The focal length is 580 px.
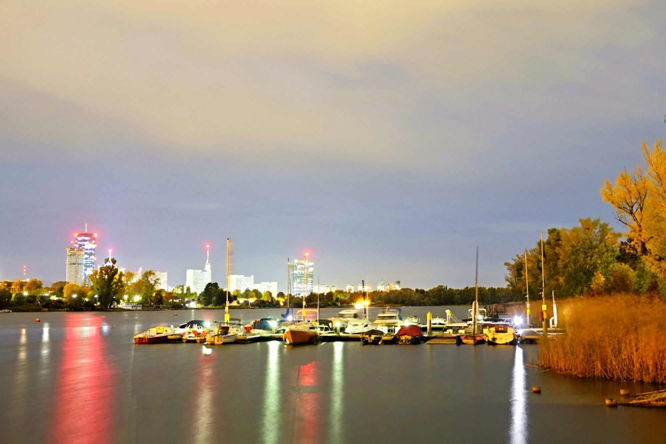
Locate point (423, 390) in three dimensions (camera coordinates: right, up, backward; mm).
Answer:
(4876, -9069, -31531)

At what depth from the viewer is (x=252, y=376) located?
37.2 metres

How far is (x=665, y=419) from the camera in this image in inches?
848

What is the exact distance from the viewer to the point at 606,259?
75.8 metres

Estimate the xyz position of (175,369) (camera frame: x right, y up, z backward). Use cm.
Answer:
(-1097, -1030, -4075)

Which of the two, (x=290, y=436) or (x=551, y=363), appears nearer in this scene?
(x=290, y=436)

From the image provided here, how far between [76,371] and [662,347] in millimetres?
36638

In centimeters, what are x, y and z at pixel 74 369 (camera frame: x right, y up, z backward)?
(-1896, -1083, -4281)

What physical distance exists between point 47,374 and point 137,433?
74.7 ft

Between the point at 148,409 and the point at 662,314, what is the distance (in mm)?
25388

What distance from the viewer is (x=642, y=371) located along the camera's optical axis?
2697 centimetres

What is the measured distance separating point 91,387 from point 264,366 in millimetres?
12698

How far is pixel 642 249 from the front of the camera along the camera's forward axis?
152 feet

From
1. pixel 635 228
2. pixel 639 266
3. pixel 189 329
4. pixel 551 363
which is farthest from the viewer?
pixel 189 329

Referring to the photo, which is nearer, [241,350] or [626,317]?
[626,317]

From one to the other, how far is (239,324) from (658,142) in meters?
49.0

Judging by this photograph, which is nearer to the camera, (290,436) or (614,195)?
(290,436)

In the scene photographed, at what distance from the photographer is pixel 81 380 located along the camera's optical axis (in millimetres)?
36719

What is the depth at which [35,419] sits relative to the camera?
80.5 feet

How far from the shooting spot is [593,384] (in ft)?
92.8

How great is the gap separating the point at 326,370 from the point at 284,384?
6493 millimetres

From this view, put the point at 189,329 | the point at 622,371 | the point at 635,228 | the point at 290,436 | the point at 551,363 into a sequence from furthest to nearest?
1. the point at 189,329
2. the point at 635,228
3. the point at 551,363
4. the point at 622,371
5. the point at 290,436

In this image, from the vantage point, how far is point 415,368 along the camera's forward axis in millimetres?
40406
